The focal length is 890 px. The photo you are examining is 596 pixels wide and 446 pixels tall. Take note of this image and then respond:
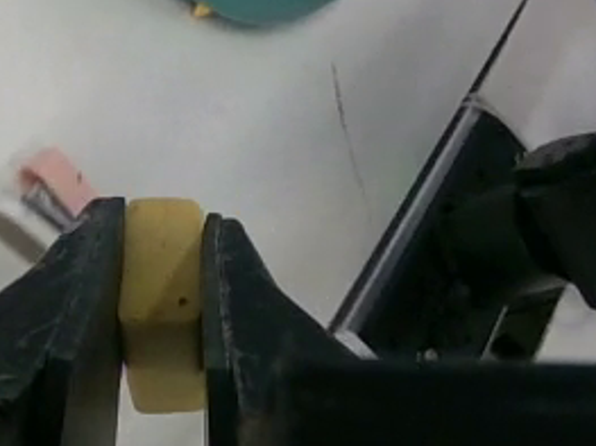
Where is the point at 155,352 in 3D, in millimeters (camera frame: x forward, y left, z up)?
(127, 20, -18)

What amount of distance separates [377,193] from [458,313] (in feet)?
0.27

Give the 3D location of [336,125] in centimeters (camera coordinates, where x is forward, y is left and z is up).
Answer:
(52.2, -2.1, 5.7)

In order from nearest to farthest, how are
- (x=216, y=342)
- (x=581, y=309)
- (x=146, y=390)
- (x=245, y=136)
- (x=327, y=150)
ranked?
(x=216, y=342)
(x=146, y=390)
(x=245, y=136)
(x=327, y=150)
(x=581, y=309)

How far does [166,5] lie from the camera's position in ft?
1.54

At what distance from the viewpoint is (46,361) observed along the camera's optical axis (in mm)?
83

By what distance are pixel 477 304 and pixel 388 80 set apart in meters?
0.15

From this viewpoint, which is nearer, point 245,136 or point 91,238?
point 91,238

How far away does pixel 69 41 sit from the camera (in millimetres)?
427

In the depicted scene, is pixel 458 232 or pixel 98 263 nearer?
pixel 98 263

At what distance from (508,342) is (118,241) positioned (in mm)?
461

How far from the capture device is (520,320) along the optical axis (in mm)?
571

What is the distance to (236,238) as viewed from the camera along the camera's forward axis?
0.13 metres

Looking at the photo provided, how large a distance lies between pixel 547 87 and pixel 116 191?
1.181 ft

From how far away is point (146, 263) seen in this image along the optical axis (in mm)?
129

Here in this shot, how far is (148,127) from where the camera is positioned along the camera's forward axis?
0.44 metres

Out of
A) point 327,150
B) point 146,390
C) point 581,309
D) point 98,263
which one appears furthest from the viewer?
point 581,309

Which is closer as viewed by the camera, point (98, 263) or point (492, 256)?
point (98, 263)

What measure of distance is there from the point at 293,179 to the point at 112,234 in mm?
364

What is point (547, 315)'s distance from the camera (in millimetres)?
590

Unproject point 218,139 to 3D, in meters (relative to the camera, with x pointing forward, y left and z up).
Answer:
(0.467, 0.042, 0.045)

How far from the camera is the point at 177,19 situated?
0.47 metres
